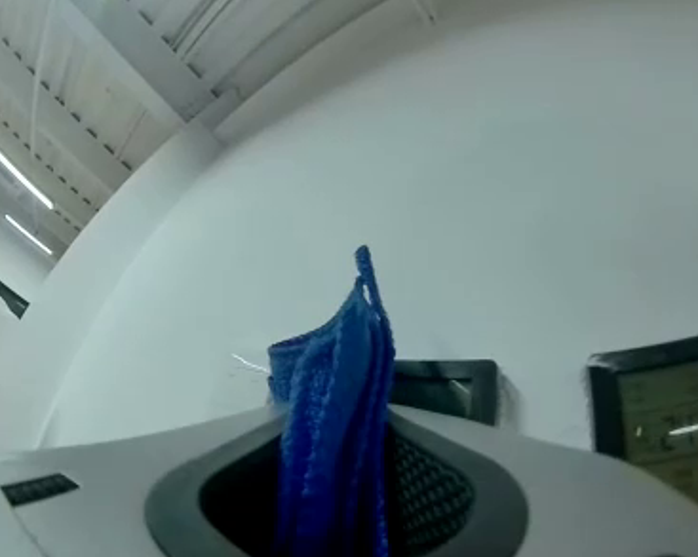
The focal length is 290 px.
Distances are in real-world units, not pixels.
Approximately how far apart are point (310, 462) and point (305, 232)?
0.234 metres

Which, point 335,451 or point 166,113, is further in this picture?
point 166,113

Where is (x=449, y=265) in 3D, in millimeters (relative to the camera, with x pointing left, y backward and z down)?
(-59, -163, -8)

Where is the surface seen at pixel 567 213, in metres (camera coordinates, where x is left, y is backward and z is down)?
(-0.118, -0.129, -0.034)

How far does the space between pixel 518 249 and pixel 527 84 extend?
0.695 feet

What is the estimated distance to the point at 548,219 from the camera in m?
0.136

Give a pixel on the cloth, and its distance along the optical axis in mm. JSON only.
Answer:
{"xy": [335, 430], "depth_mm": 80}

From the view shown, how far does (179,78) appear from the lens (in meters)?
1.303

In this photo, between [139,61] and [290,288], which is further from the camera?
[139,61]

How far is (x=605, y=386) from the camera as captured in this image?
74 millimetres

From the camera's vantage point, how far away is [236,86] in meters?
1.398

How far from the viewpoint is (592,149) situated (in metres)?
0.139

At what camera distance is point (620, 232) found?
104 mm

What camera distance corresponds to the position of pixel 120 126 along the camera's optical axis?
5.739ft

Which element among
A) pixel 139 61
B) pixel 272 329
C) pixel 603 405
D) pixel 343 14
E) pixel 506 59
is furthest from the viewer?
pixel 139 61

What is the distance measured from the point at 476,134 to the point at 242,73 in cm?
164.5

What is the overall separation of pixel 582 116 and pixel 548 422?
211mm

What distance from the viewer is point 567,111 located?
0.171 metres
